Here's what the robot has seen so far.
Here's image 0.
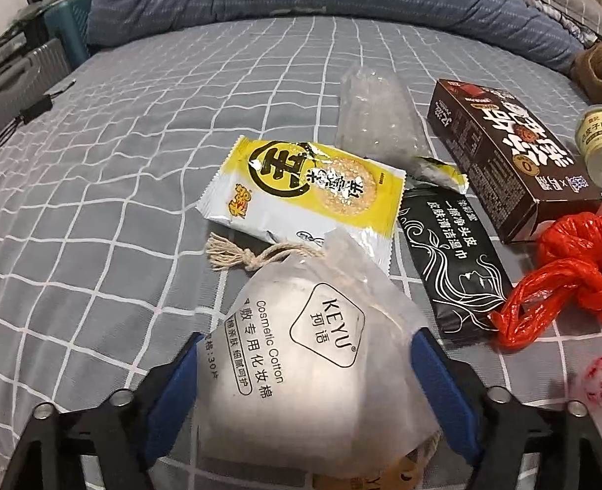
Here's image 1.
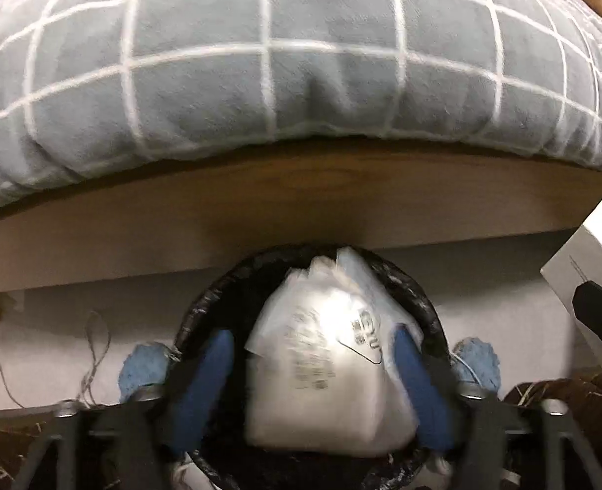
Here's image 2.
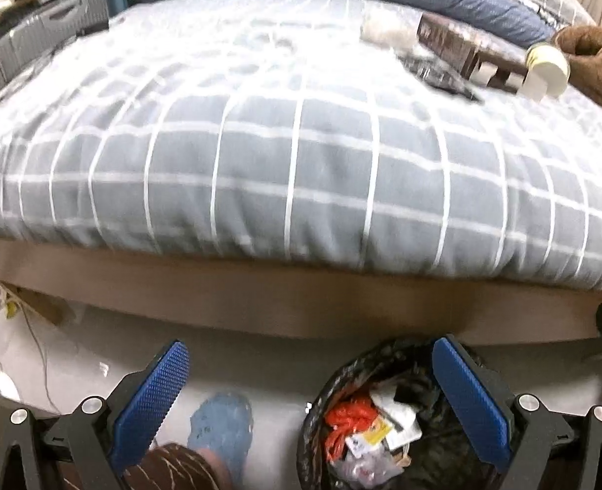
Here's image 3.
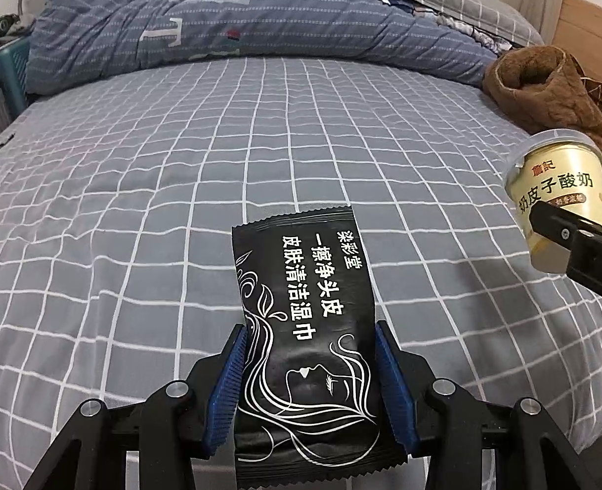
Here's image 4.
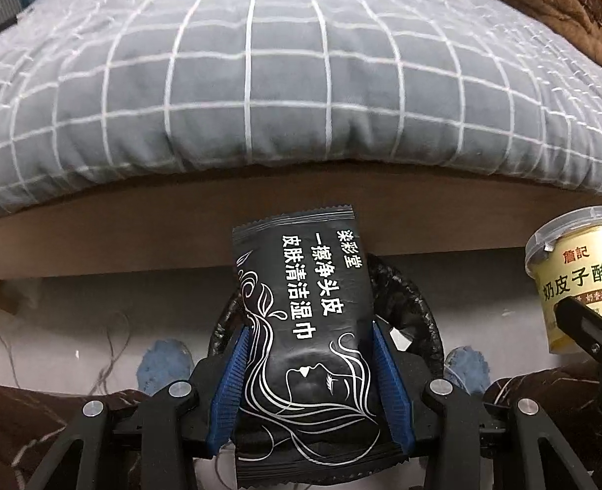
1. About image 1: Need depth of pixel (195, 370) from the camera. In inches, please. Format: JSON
{"estimate_in": 3.4}
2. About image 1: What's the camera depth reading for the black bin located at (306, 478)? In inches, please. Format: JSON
{"estimate_in": 10.7}
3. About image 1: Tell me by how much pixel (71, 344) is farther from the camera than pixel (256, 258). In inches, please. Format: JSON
{"estimate_in": 8.4}
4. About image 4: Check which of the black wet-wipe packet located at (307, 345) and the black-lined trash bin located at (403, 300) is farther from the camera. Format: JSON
{"estimate": "black-lined trash bin"}
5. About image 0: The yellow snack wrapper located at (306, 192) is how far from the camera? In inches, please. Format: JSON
{"estimate_in": 7.0}
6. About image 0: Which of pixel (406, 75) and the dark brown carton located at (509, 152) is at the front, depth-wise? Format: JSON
{"estimate": "dark brown carton located at (509, 152)"}
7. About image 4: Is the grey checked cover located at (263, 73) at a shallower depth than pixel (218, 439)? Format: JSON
{"estimate": false}
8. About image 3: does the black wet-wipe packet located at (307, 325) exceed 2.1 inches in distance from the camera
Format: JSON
{"estimate": true}
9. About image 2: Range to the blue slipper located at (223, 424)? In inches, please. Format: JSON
{"estimate_in": 18.7}
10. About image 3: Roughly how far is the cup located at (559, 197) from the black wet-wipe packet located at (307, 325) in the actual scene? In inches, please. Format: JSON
{"estimate_in": 6.2}
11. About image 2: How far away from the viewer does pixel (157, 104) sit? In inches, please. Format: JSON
{"estimate_in": 7.6}
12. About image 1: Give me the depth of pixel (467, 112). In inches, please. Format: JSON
{"estimate_in": 4.2}
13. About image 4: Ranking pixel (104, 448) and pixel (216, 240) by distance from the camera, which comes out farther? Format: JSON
{"estimate": "pixel (216, 240)"}
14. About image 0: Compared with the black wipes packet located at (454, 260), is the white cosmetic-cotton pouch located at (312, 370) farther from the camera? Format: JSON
{"estimate": false}
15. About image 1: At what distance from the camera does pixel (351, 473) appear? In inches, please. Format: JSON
{"estimate_in": 10.6}
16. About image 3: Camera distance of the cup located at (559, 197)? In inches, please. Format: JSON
{"estimate_in": 5.0}
